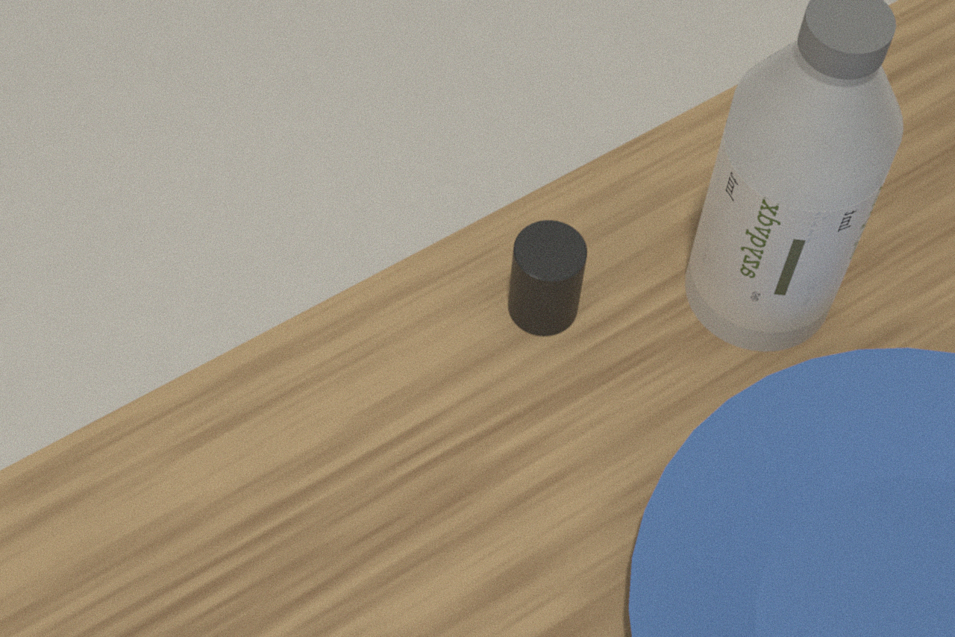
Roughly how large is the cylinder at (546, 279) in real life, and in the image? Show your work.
Physical span: about 5.0 cm
Opposite edges: (540, 336), (553, 220)
Span in the image = sqrt((553 - 540)^2 + (336 - 220)^2) = 117 px
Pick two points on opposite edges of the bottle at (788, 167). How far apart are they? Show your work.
Physical span: about 5.9 cm
Opposite edges: (719, 148), (879, 192)
Span in the image = sqrt((879 - 719)^2 + (192 - 148)^2) = 166 px
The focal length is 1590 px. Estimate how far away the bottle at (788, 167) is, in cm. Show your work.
Distance from the camera = focal length * physical span / span in the image = 1590 * 5.9 / 166 = 56.5 cm
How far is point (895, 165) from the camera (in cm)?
70.4
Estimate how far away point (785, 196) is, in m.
0.564
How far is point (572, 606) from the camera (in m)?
0.590
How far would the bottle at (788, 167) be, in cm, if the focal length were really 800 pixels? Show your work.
Distance from the camera = focal length * physical span / span in the image = 800 * 5.9 / 166 = 28.4 cm
